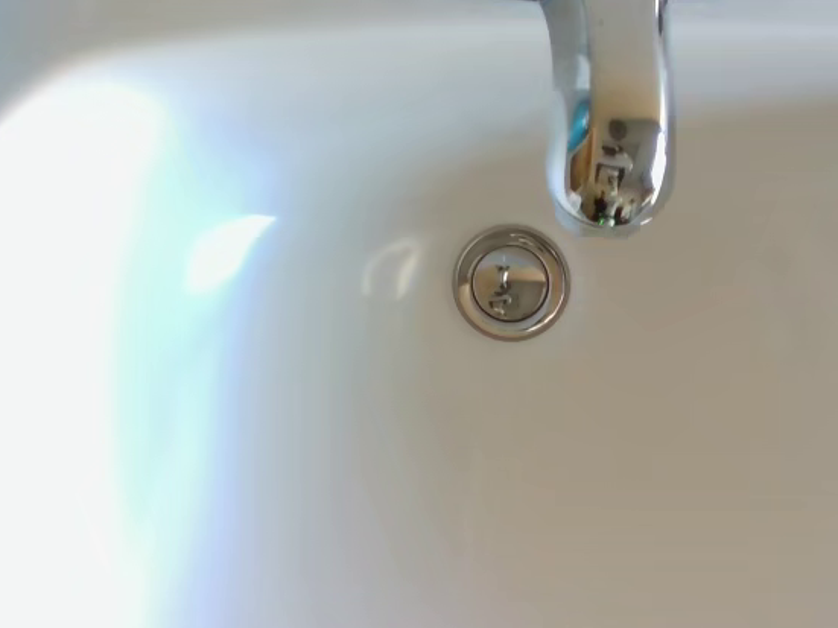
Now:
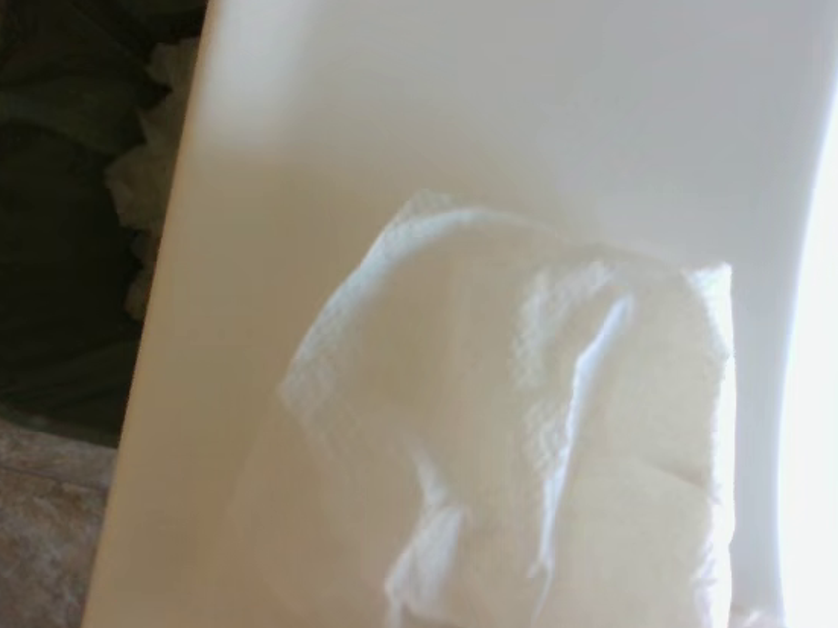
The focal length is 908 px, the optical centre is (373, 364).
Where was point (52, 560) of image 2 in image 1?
out of view
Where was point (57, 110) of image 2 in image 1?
out of view
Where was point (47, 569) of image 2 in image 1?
out of view
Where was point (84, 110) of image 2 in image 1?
out of view
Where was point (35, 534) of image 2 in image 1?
out of view
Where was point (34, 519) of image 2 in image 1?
out of view
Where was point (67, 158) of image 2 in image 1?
out of view
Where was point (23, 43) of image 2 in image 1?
out of view
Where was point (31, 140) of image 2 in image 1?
out of view
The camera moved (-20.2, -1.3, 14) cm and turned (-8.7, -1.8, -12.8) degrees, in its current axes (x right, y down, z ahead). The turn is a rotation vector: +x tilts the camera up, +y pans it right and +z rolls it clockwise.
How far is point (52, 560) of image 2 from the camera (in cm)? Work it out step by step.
Same point in image 1: out of view, so can't triangulate
Estimated depth ~ 103.3 cm
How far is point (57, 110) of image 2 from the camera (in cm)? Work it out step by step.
Same point in image 1: out of view, so can't triangulate
Estimated depth ~ 71.4 cm
